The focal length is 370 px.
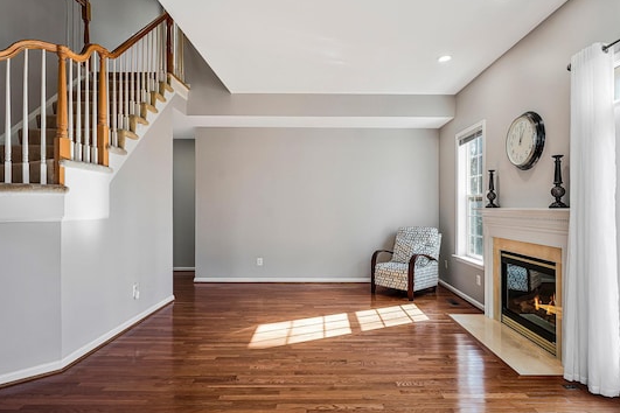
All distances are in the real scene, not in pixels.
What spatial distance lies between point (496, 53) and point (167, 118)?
3762 mm

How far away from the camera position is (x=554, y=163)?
293 cm

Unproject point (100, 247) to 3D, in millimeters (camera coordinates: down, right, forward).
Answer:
(361, -1816, 3308)

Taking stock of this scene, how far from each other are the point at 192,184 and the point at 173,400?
16.8 feet

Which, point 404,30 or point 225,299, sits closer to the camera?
point 404,30

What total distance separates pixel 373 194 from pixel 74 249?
13.3ft

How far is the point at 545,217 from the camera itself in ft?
9.30

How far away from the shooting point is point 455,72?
425cm

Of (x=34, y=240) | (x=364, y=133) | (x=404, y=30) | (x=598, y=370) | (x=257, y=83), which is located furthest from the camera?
(x=364, y=133)

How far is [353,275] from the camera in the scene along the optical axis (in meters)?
5.82

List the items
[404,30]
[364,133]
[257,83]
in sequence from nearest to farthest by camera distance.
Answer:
[404,30]
[257,83]
[364,133]

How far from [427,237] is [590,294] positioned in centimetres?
294

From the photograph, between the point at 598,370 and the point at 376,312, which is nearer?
the point at 598,370

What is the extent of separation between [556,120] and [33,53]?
523 cm

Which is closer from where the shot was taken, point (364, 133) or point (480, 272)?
point (480, 272)

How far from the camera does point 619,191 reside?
2.24 metres

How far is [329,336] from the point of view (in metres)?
3.43

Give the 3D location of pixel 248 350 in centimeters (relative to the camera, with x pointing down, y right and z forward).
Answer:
(120, -51, 311)

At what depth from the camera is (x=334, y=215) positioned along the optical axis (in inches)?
229

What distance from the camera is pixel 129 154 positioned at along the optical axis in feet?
12.2

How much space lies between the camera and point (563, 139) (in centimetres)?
282

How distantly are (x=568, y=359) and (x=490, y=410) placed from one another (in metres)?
0.78

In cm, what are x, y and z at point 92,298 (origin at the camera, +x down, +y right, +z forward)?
(77, -181, 319)
